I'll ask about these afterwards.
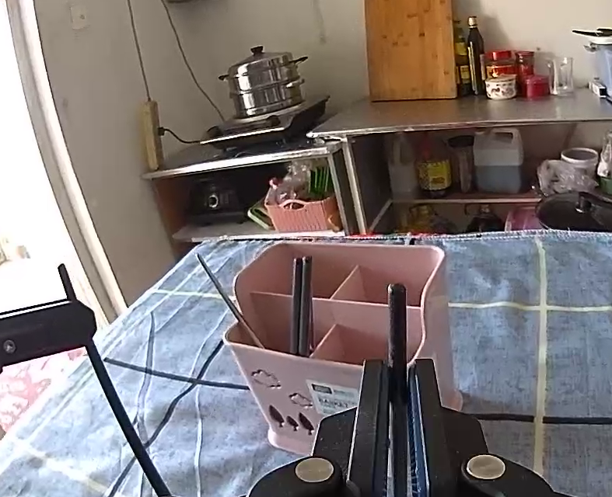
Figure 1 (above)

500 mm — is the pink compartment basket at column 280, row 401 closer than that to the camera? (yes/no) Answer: Yes.
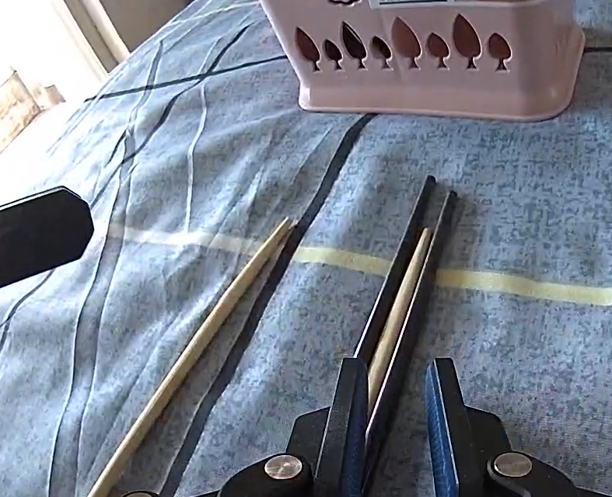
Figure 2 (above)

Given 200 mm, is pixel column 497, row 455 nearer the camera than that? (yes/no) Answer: Yes.
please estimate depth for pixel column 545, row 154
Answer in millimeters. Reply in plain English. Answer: That's 163 mm.
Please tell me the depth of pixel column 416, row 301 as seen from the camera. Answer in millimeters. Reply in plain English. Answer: Approximately 147 mm.
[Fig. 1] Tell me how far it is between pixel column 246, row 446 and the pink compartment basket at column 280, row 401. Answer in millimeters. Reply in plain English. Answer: Best guess: 71 mm.
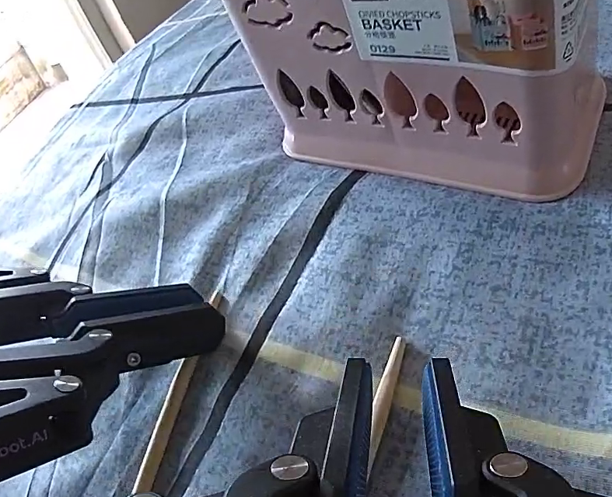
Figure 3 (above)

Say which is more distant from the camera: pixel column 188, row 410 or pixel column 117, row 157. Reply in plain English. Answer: Pixel column 117, row 157, I'd say.
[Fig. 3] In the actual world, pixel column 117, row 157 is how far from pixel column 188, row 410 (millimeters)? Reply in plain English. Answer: approx 206 mm
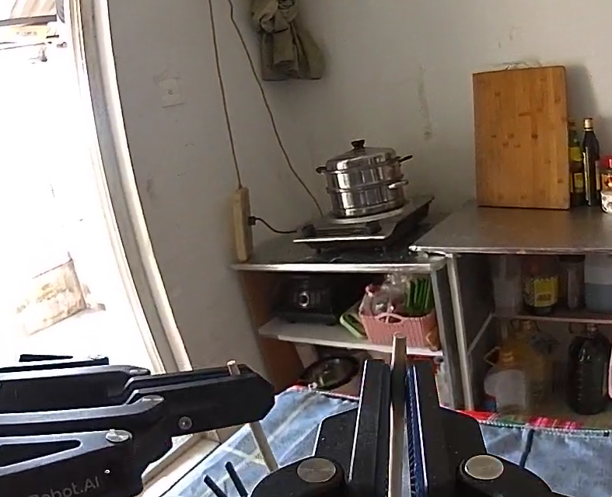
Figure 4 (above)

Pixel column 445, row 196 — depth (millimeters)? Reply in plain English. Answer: Estimated at 1600 mm.
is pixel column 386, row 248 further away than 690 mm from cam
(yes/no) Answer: Yes.
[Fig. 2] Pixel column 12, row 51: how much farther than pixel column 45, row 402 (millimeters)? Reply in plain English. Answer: Around 2815 mm deeper.
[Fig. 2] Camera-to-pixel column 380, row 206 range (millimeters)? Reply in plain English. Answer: I'd say 180 mm.
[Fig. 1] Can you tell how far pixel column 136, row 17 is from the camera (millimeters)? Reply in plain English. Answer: Around 1489 mm.
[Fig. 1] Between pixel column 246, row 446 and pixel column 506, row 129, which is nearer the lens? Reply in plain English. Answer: Should be pixel column 246, row 446.
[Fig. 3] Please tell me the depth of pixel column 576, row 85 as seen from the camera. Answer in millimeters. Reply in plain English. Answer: I'd say 137 mm.
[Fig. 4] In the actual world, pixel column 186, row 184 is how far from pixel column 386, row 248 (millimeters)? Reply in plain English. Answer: The distance is about 642 mm.
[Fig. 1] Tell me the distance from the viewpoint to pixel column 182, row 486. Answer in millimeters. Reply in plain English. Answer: About 351 mm.
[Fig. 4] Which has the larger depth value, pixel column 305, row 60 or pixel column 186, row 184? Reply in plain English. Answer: Pixel column 305, row 60 is further.
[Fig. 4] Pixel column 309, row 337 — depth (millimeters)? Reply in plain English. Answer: It's roughly 1545 mm from the lens.
